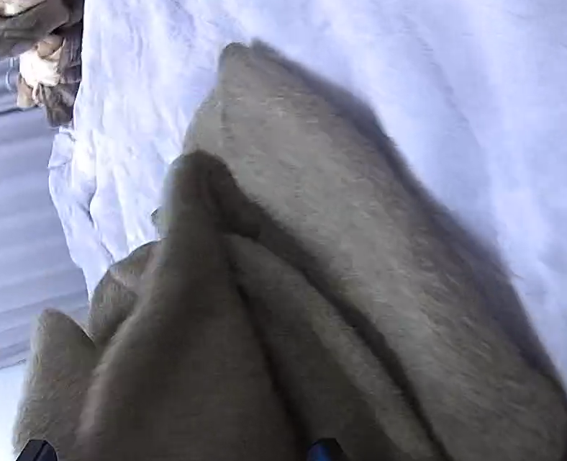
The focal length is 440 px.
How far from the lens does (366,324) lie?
0.107 metres

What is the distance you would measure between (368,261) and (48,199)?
1.788m

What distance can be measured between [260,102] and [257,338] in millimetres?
70

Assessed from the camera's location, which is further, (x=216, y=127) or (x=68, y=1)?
(x=68, y=1)

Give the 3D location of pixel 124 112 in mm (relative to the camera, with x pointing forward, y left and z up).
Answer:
(268, 97, 80)

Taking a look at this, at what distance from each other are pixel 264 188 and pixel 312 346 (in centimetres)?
5.0

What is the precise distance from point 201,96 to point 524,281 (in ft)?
0.497

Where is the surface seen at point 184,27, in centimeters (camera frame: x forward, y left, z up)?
(17.6, 3.7, 9.0)

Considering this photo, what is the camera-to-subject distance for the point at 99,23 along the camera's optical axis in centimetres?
24.5

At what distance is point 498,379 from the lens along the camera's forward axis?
0.253ft

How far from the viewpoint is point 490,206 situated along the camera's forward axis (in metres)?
0.080

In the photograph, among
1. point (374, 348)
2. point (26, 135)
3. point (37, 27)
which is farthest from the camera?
point (26, 135)

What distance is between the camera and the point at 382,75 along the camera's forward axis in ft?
0.319

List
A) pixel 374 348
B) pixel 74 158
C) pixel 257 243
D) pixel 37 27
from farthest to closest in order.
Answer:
pixel 74 158 → pixel 37 27 → pixel 257 243 → pixel 374 348

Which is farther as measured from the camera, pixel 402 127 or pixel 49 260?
pixel 49 260

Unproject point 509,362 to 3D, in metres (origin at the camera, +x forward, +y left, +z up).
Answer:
(0.076, -0.045, -0.022)

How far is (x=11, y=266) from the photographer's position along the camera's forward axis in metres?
1.656

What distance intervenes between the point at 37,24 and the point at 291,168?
415 millimetres

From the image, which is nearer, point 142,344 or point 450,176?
point 450,176

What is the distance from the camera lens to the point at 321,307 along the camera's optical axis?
0.376 feet

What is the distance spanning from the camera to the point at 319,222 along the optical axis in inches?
4.66

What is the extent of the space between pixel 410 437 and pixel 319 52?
3.92 inches

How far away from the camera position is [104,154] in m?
0.404
